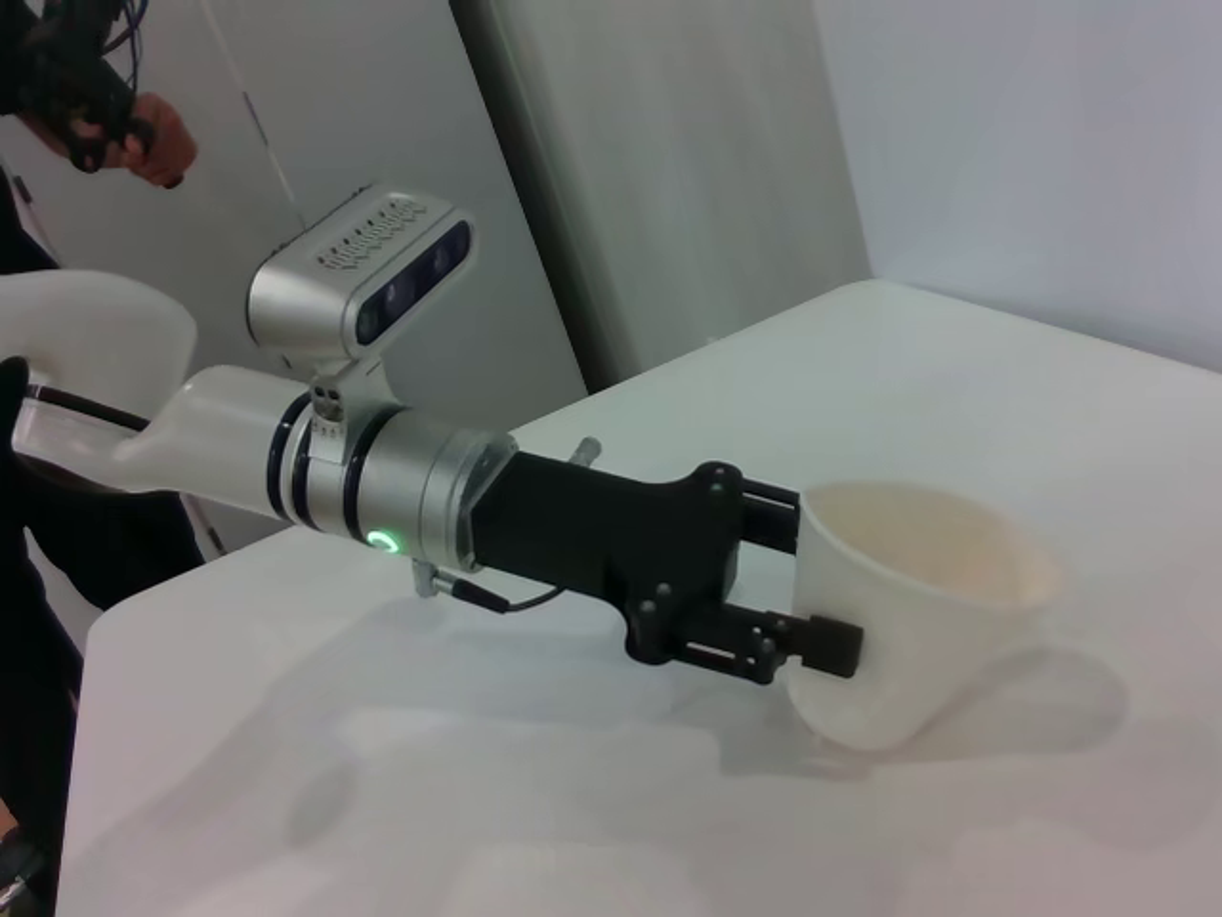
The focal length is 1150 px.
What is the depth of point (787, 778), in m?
0.432
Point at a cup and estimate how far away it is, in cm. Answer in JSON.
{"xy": [917, 612], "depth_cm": 38.0}
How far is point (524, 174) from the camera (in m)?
2.262
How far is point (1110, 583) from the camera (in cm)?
48.5
